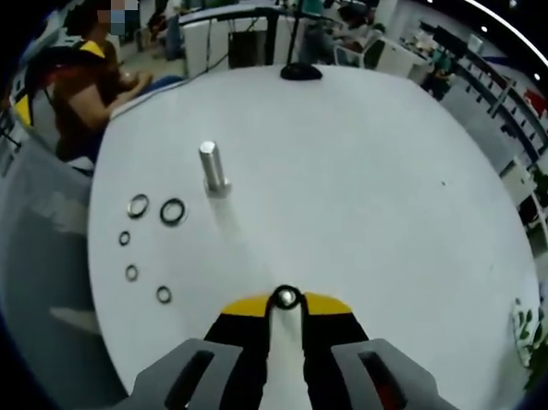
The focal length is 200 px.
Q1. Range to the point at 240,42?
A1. 1437 millimetres

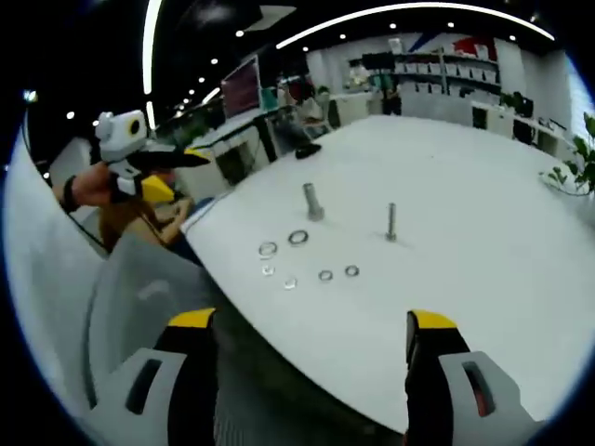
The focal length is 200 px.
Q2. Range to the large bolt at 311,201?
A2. 336 millimetres

